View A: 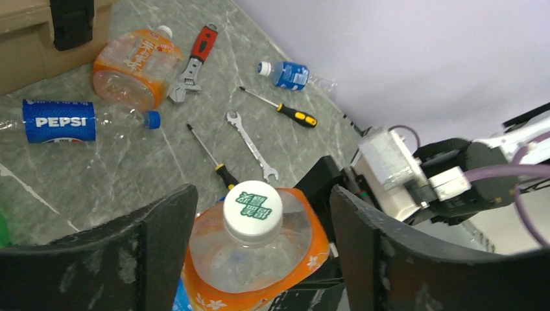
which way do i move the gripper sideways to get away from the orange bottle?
right

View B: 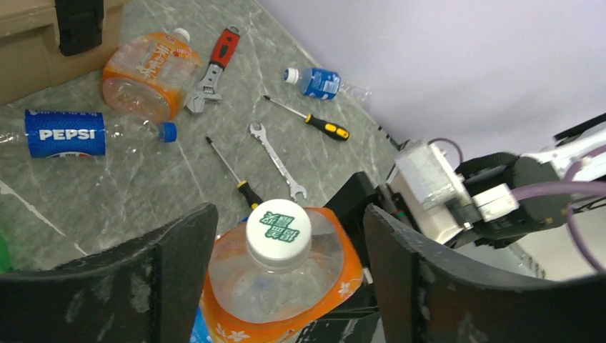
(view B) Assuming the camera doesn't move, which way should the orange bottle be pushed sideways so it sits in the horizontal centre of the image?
right

